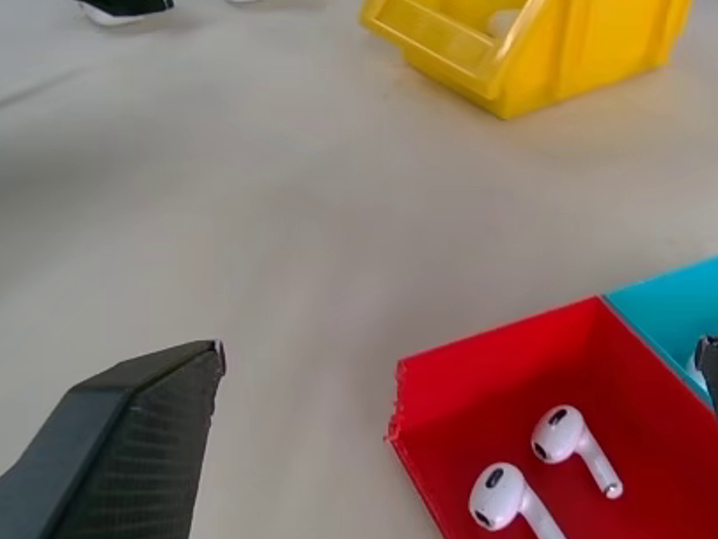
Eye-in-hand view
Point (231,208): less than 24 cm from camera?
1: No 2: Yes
1
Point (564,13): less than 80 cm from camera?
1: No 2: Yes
2
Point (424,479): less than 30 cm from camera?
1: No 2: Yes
2
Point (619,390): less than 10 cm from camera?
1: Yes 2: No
2
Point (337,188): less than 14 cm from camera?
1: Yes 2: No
2
